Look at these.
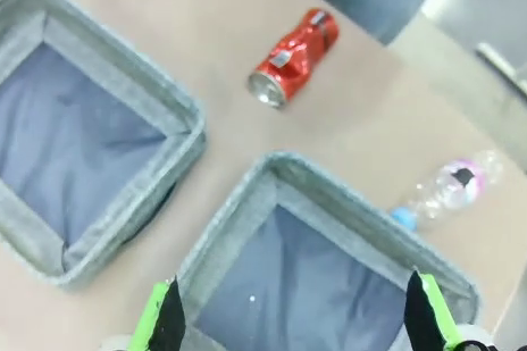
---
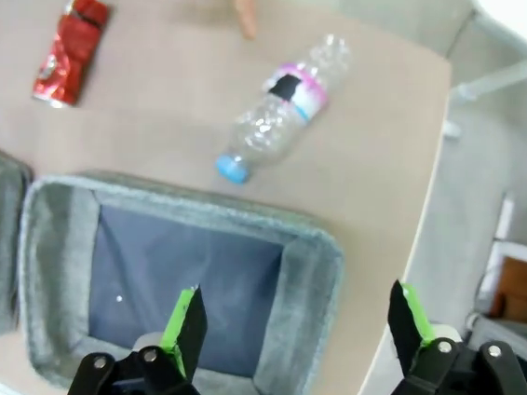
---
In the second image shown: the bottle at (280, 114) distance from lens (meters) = 0.30
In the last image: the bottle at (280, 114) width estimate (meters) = 0.05
